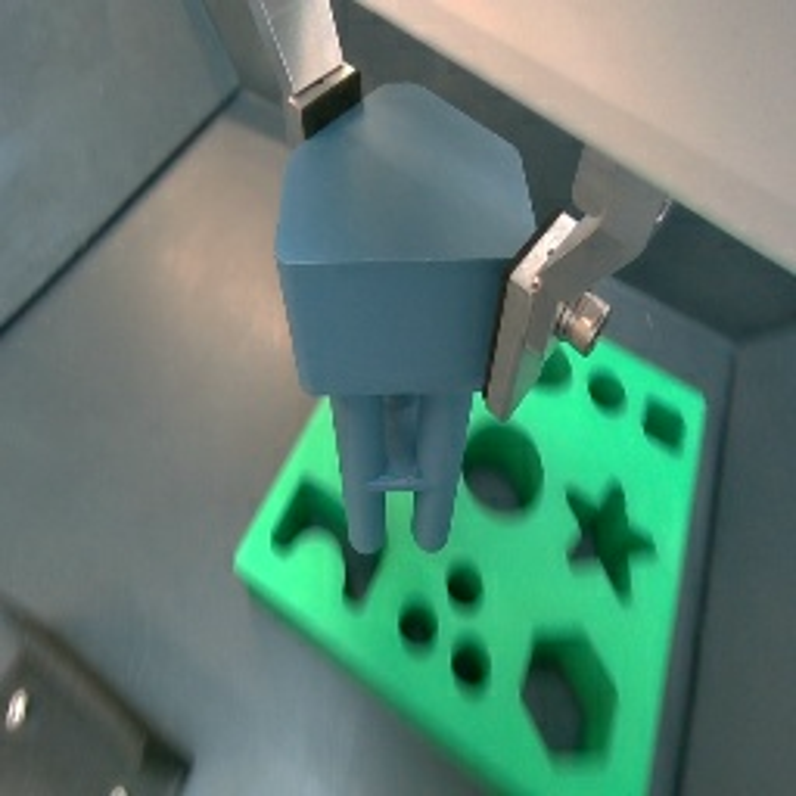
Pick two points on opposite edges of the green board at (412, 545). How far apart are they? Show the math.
True size ≈ 25.2 cm
Endpoints: (255, 521), (679, 586)
Apparent size = sqrt((679 - 255)^2 + (586 - 521)^2) = 429 px
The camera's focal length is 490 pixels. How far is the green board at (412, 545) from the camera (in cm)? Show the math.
Depth = focal length * true size / apparent size = 490 * 25.2 / 429 = 28.8 cm
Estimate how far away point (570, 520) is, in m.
0.298
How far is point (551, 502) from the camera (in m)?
0.302
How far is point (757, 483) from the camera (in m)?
0.340
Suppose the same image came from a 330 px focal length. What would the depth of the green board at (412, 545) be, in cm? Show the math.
Depth = focal length * true size / apparent size = 330 * 25.2 / 429 = 19.4 cm
